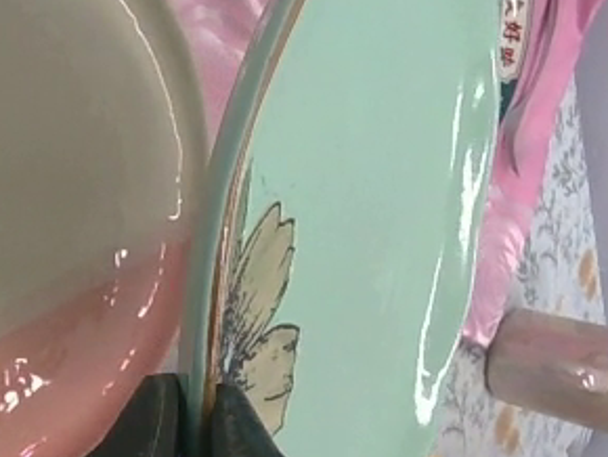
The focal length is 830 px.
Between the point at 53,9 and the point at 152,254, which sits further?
the point at 152,254

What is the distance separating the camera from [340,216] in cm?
19.3

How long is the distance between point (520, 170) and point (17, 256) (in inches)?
19.77

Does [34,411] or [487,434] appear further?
[487,434]

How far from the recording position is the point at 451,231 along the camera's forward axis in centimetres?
24.4

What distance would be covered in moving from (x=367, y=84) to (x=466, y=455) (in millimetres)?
604

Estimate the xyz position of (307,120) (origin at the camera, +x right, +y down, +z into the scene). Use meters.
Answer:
(0.000, -0.022, 0.171)

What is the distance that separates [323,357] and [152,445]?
4.00 inches

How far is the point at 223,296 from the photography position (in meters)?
0.129

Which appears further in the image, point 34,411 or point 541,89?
point 541,89

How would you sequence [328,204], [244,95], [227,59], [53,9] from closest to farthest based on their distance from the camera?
[244,95], [328,204], [53,9], [227,59]

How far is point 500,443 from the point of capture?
2.582 ft

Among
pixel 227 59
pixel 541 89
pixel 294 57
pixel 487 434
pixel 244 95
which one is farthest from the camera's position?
pixel 487 434

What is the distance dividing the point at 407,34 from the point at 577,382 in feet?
1.740

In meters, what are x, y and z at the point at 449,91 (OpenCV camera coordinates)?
(0.037, -0.035, 0.223)

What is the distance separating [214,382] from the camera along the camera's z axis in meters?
0.128

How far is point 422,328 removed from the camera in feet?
0.802

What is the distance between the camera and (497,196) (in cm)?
66.0

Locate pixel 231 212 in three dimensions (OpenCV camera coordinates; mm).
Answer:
(-12, -2, 130)

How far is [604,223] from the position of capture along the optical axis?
0.900 m

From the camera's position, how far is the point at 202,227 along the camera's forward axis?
130 millimetres

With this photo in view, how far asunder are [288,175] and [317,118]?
0.014 meters

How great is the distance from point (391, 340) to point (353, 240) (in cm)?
4.3
